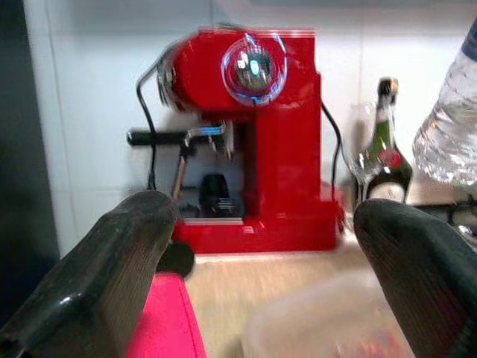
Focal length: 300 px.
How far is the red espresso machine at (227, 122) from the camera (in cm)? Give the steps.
Physical size ~ 28.2 cm
Edges: (211, 27), (249, 252)
Apparent size = sqrt((249 - 211)**2 + (252 - 27)**2) = 228 px
Depth = focal length * physical size / apparent size = 300 * 28.2 / 228 = 37.1 cm
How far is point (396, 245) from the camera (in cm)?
7.5
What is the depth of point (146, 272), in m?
0.08
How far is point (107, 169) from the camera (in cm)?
55.2
